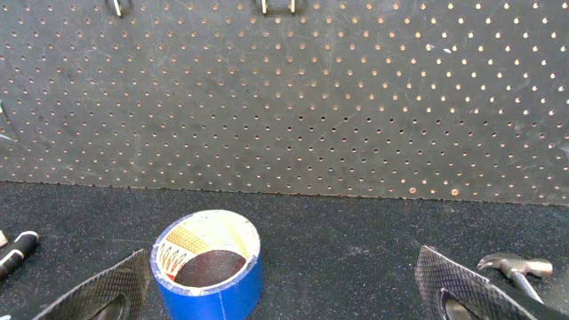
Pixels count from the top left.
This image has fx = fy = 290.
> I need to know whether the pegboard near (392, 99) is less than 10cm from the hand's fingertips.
nope
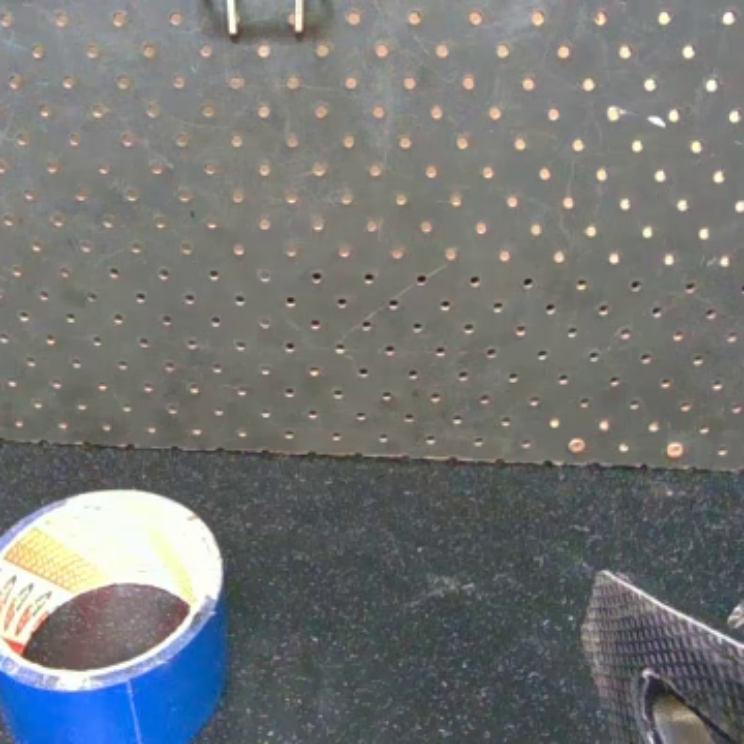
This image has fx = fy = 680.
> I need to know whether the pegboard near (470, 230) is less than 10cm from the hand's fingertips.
nope
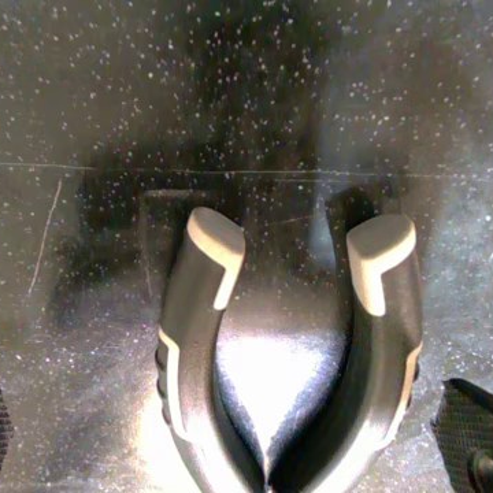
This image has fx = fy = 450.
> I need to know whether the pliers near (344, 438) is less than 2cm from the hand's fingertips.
nope
